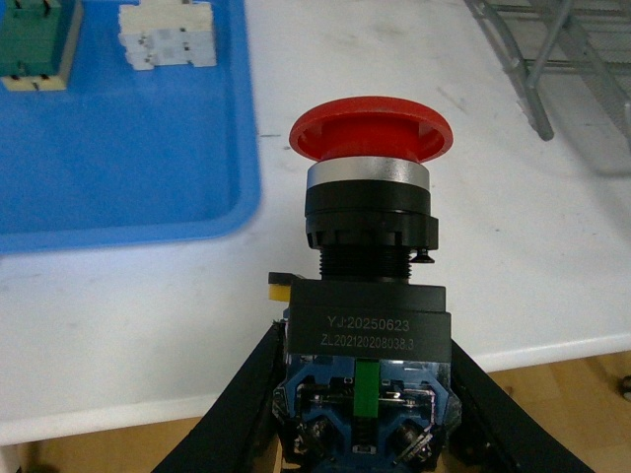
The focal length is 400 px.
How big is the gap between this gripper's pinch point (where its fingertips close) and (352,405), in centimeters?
3.1

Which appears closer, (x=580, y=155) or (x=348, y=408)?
(x=348, y=408)

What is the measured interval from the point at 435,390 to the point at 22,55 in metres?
0.381

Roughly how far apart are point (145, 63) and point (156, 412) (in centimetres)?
28.4

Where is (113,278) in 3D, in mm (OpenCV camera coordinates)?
(-132, 24, 256)

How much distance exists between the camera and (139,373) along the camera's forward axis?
0.749 feet

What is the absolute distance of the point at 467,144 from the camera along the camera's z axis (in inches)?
13.77

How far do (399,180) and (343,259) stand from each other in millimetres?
19

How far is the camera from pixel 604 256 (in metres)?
0.306

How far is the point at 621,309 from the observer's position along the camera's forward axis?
0.931 feet

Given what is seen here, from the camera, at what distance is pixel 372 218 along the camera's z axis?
2.98 inches

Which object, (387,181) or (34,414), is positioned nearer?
(387,181)

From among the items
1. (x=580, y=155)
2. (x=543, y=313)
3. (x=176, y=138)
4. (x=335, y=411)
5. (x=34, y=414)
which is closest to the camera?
(x=335, y=411)

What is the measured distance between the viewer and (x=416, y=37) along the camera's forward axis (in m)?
0.420

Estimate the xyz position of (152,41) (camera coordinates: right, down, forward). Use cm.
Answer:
(-13.5, -16.7, 32.4)

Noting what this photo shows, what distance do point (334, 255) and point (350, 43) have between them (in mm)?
384

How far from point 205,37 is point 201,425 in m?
0.339

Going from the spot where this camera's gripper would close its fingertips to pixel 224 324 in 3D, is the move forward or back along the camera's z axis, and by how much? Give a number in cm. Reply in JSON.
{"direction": "forward", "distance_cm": 14.6}

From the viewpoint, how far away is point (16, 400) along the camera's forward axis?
217 mm

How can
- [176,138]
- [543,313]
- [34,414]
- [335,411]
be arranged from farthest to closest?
[176,138] → [543,313] → [34,414] → [335,411]

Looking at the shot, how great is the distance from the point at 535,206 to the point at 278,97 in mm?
240

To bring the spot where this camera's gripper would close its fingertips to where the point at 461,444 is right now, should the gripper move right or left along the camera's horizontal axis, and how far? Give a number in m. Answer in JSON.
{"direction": "right", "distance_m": 0.019}

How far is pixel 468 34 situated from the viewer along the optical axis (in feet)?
1.423

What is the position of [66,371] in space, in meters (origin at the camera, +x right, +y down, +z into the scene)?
(-0.144, 0.075, 0.226)

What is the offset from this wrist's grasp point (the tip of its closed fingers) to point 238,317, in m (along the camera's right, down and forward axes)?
(-0.058, 0.027, 0.149)

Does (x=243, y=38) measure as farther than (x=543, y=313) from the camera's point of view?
Yes

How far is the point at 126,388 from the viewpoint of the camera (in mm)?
224
